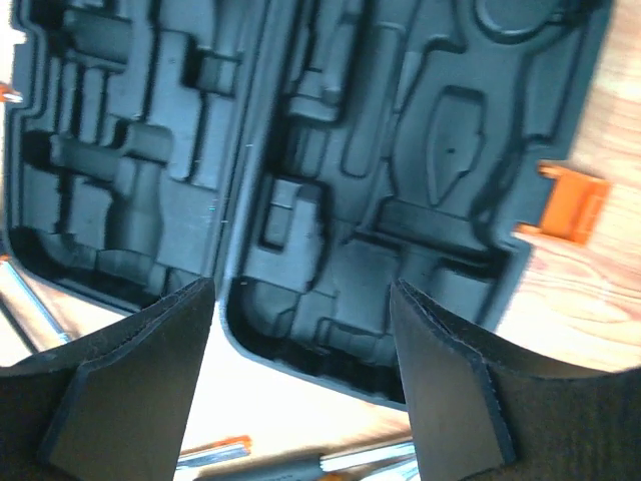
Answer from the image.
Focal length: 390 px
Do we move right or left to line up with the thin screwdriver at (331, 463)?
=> Right.
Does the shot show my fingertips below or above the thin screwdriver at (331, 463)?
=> Above.
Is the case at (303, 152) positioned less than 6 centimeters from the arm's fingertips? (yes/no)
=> No.
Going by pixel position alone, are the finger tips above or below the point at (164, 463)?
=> Above.
